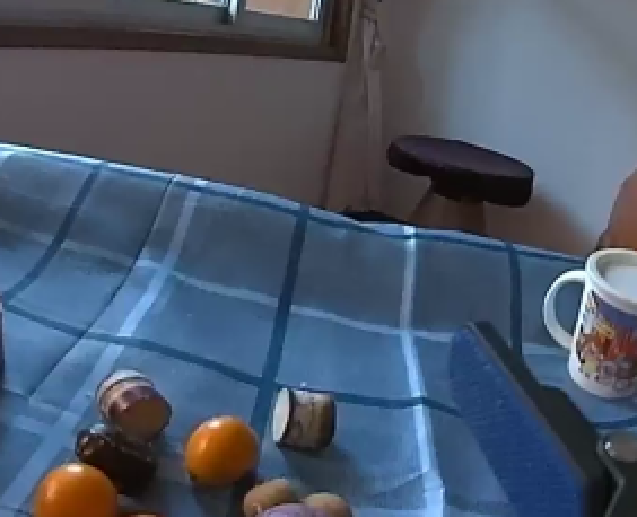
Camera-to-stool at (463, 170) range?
Roughly 2.099 metres.

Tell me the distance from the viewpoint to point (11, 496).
Roughly 0.233 metres.

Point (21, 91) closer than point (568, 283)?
No.

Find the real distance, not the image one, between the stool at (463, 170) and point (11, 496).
Roughly 2.040 metres.

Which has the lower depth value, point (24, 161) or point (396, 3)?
Point (24, 161).

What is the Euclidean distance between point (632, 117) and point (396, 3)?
Roughly 1.270 metres.

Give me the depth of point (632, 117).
Roughly 2.172 metres.

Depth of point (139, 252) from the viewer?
Roughly 0.482 metres.

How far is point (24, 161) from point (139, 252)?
Roughly 0.171 metres.

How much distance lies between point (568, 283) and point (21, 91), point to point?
Roughly 1.313 metres.

